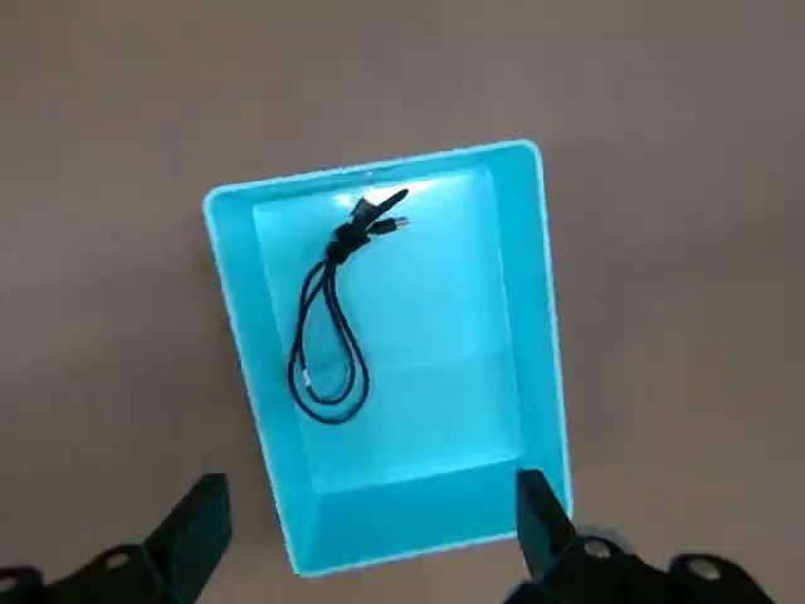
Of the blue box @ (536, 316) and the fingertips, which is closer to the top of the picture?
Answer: The blue box @ (536, 316)
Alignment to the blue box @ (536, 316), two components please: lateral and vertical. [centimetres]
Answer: Right: 11.9 cm and up: 1.4 cm
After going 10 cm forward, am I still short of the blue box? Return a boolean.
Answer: True
